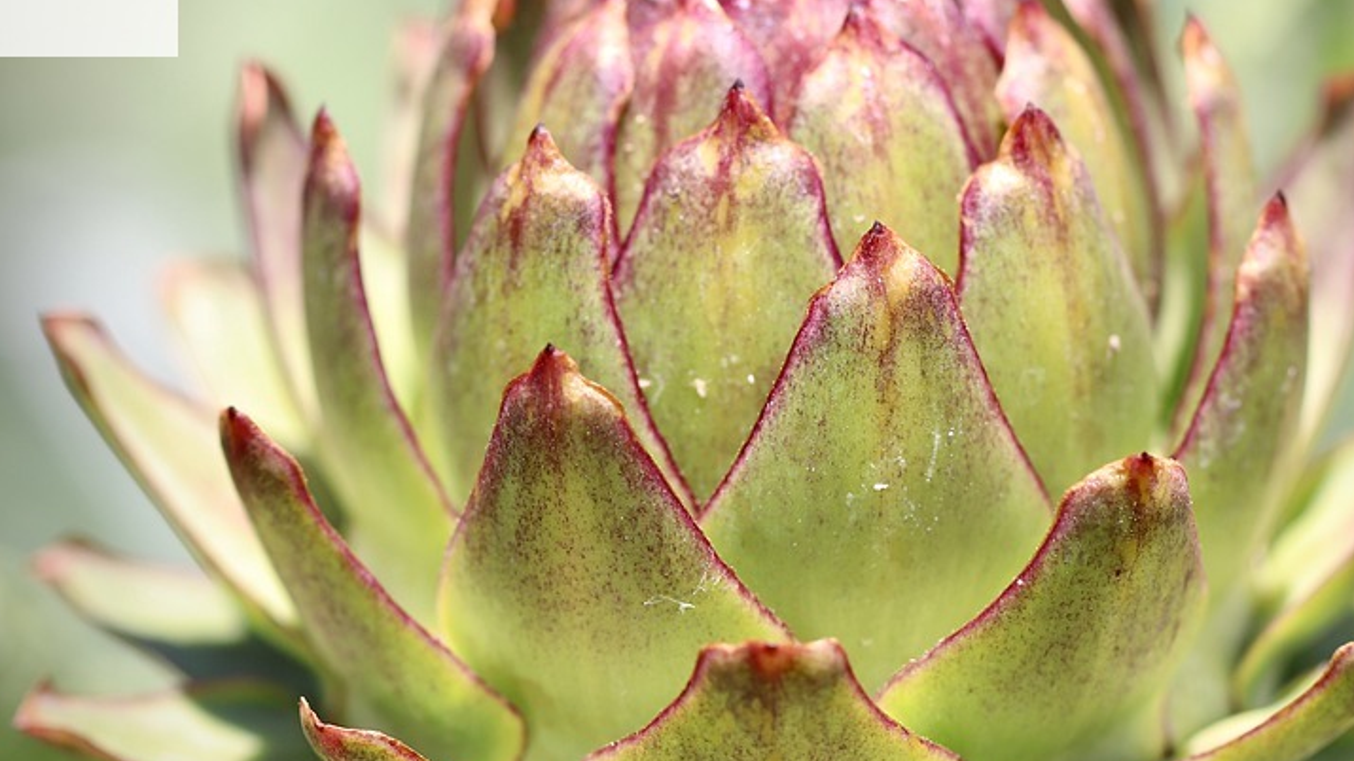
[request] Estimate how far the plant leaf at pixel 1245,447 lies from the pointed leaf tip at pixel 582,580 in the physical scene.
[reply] 5.0 centimeters
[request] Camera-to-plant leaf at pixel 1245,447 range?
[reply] 22.9 centimeters
